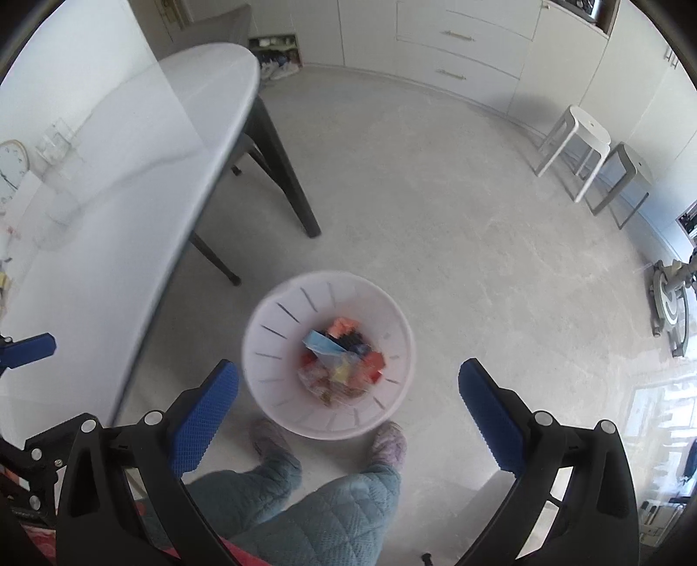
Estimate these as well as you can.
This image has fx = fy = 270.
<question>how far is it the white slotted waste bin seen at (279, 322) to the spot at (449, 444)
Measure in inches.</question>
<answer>29</answer>
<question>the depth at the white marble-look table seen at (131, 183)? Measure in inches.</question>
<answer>9</answer>
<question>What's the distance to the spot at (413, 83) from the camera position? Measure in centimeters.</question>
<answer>138</answer>
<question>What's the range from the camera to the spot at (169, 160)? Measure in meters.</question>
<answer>0.24</answer>
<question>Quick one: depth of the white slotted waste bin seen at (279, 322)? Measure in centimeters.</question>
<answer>46</answer>
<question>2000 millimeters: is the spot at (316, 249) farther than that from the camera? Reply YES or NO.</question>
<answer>NO</answer>
